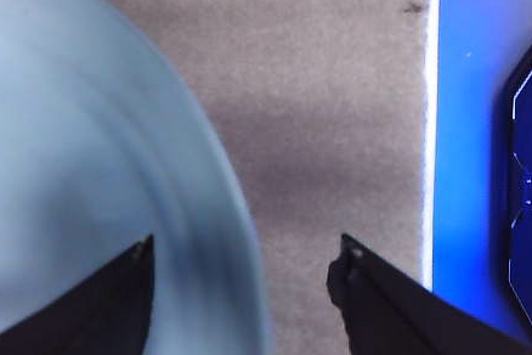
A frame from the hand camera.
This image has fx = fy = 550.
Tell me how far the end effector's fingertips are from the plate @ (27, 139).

90 millimeters.

